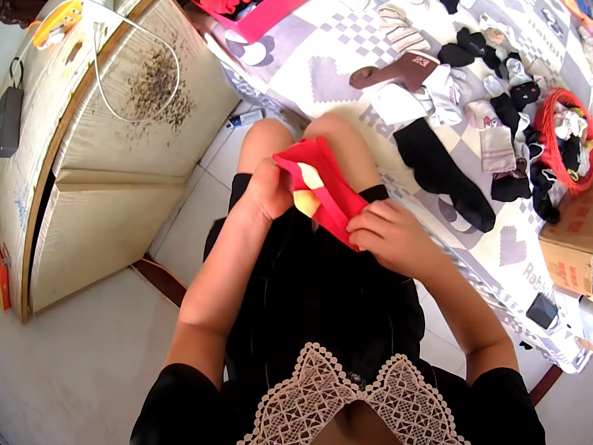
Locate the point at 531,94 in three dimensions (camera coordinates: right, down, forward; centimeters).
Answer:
(57.6, -31.7, 39.8)

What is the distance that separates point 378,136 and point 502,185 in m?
0.311

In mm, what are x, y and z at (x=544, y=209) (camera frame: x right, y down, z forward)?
(631, -27, 453)

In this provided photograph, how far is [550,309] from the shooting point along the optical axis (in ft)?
1.663

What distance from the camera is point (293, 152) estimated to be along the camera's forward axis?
0.368 metres

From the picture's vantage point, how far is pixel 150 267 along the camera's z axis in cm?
94.5

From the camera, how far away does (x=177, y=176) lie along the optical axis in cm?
79.0

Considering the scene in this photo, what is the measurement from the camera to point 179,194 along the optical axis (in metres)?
0.880

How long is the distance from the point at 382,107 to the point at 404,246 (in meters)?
0.297

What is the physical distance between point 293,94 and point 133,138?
35.3 centimetres

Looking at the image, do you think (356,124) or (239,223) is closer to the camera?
(239,223)

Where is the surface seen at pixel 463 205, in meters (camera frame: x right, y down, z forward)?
(0.344, -0.034, 0.467)

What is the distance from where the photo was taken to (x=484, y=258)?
19.51 inches

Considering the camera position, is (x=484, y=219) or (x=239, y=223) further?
(x=484, y=219)

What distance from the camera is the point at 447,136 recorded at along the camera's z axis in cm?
45.4

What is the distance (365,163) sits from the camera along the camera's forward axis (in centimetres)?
41.1

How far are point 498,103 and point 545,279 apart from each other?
51.3cm

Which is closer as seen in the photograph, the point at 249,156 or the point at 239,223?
the point at 239,223

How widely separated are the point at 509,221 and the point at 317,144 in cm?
49.2

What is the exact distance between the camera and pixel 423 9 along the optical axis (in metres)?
0.413

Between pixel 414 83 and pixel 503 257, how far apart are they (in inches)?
17.83
